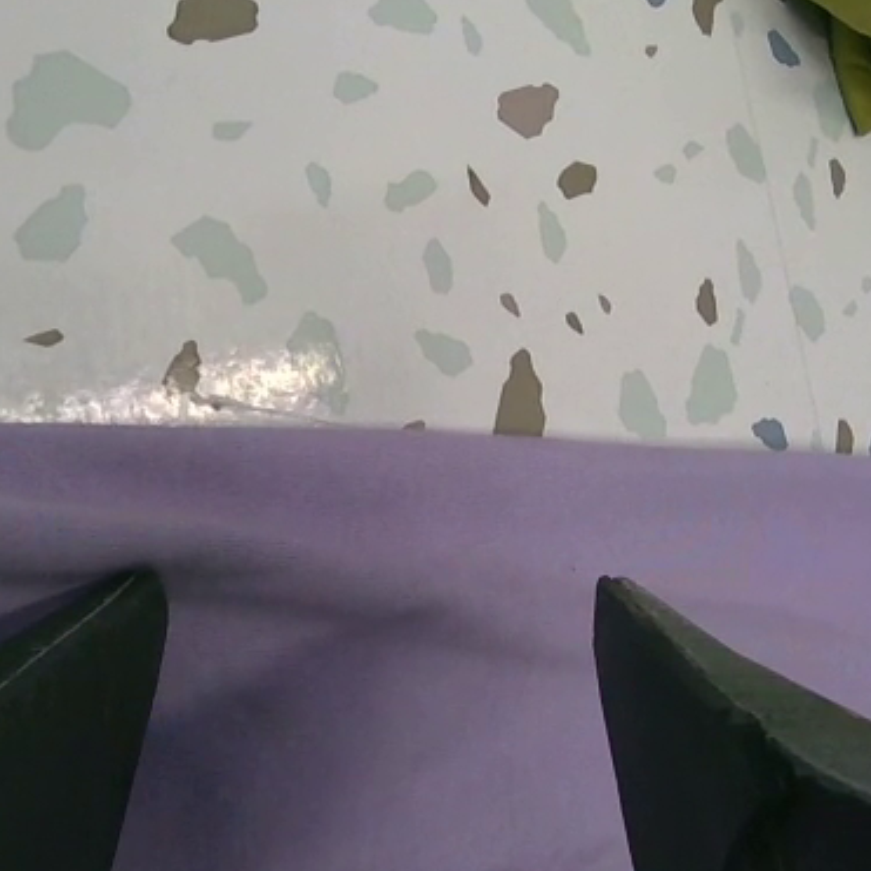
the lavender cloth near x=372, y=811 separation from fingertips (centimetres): 4.8
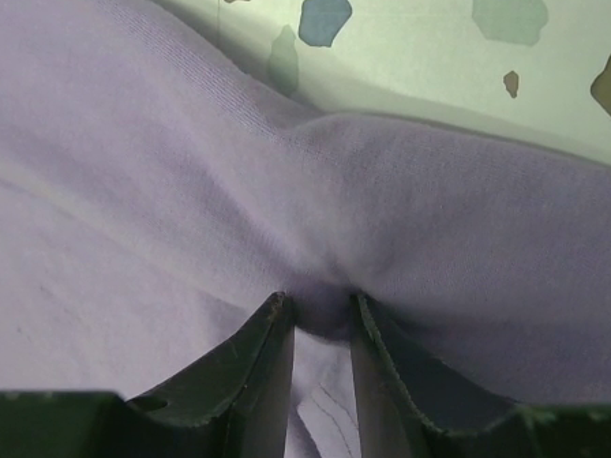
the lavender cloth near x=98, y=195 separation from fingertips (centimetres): 9.6
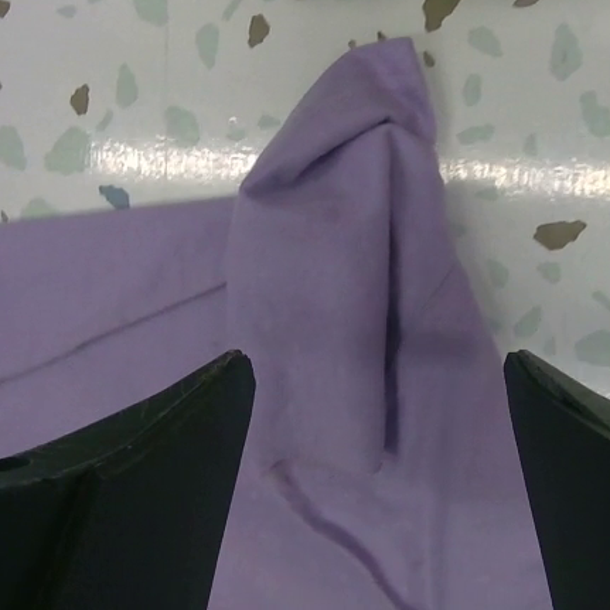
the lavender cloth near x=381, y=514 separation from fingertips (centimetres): 12.2
